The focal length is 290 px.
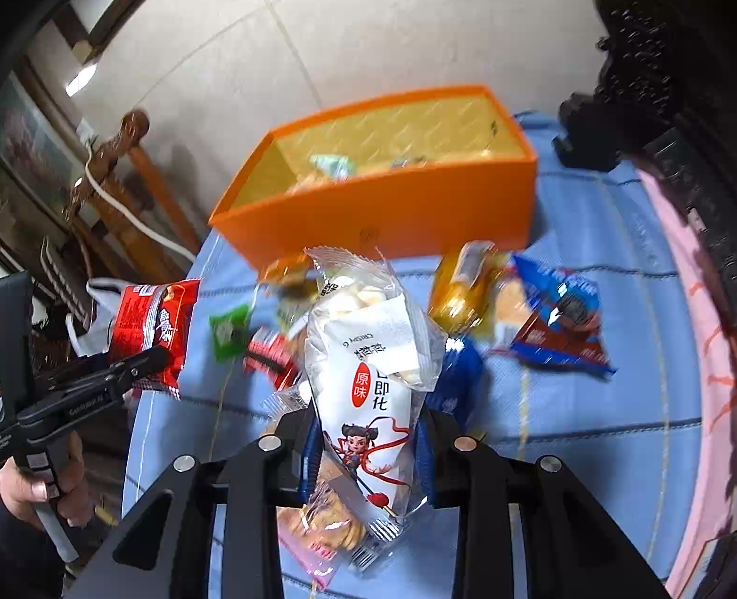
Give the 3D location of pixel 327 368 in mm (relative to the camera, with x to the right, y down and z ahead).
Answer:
(-14, 23, 95)

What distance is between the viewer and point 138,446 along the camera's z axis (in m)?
0.299

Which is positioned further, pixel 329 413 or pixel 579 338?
pixel 579 338

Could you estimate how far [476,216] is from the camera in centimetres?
24.8

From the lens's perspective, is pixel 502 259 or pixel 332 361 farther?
pixel 502 259

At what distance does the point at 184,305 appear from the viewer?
20.7 centimetres

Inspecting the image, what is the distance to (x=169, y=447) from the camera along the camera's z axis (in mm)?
284

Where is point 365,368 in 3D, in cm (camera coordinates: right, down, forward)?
(-0.1, 2.3, 9.3)

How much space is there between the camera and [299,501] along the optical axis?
60mm

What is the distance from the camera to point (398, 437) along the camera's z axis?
0.088 metres

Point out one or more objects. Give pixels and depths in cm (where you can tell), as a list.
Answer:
- golden wrapped roll [466, 289]: 23.0 cm
- counter [603, 447]
- blue foil packet [563, 324]: 17.8 cm
- small green sachet [231, 329]: 32.1 cm

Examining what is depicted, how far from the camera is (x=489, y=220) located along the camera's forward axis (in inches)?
9.80

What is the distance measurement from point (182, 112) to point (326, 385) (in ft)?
2.161

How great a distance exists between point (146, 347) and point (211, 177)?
0.571 m

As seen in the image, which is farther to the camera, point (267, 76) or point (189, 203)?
point (189, 203)

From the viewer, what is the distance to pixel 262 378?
0.295 m

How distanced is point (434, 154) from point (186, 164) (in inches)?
22.61
